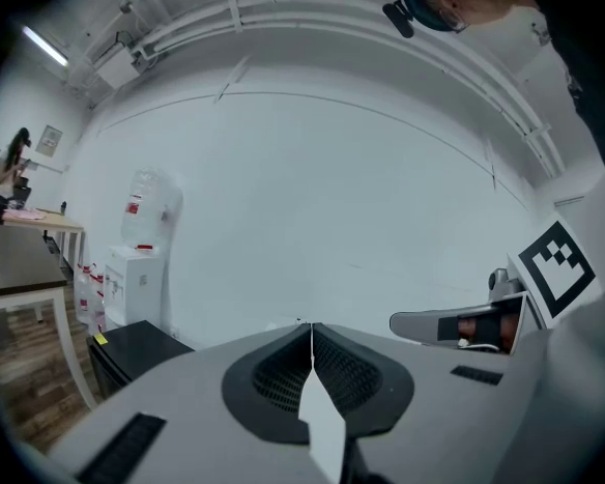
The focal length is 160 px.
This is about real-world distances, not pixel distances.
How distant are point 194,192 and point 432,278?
160.3 centimetres

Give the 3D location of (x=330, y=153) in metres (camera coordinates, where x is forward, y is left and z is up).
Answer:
(0.860, -0.166, 0.531)

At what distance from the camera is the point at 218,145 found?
2.940 ft

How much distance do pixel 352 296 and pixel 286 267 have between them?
394 mm

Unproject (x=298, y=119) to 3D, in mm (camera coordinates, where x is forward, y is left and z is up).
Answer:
(888, 32, 810)

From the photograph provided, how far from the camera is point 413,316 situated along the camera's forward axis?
0.112m

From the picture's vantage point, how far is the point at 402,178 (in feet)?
2.741

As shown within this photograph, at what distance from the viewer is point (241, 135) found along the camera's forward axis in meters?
0.894

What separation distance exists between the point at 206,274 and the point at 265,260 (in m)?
0.376

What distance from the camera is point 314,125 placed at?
0.880 m

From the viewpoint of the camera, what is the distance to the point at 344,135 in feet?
2.847

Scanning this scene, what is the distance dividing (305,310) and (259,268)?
33.3 centimetres

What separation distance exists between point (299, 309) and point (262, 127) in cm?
114.6

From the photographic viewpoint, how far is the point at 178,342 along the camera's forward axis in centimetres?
61.9

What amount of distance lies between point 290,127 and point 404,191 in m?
0.822

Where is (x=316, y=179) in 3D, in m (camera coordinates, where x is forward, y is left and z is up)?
(0.851, -0.077, 0.354)

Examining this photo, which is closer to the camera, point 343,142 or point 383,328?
point 383,328

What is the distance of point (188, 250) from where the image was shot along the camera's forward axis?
0.852 m

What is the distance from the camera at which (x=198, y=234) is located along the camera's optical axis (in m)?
0.856
